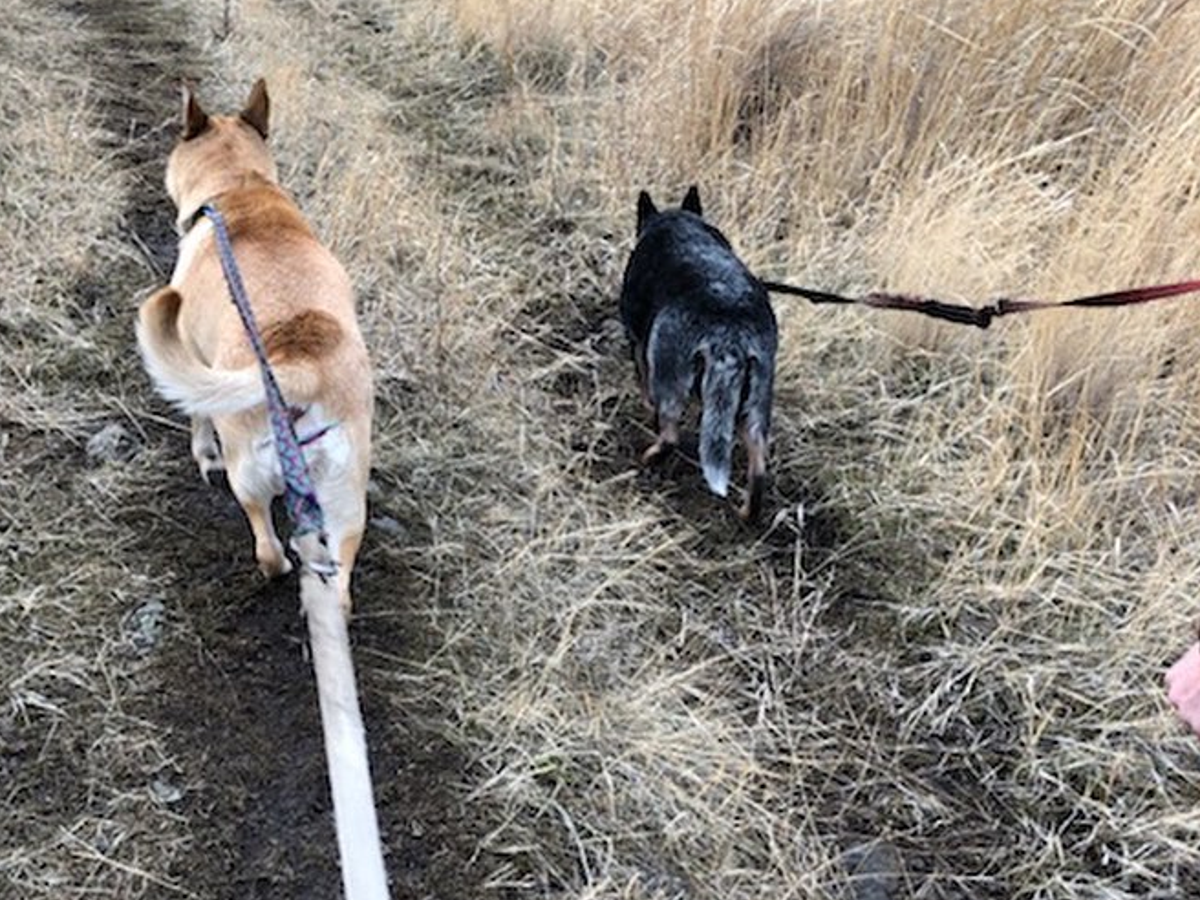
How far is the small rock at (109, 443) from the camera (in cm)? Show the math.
Edges: (85, 443), (133, 443)
Physical size ≈ 13.9 cm
Apparent size = 133 - 85 = 48 px
Focal length ≈ 1100 px
Distance from the camera = focal length · physical size / apparent size = 1100 · 13.9 / 48 = 318.5 cm
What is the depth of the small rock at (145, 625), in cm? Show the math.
Edges: (146, 601), (146, 651)
Physical size ≈ 12.0 cm
Apparent size = 651 - 601 = 50 px
Distance from the camera = focal length · physical size / apparent size = 1100 · 12.0 / 50 = 264.0 cm
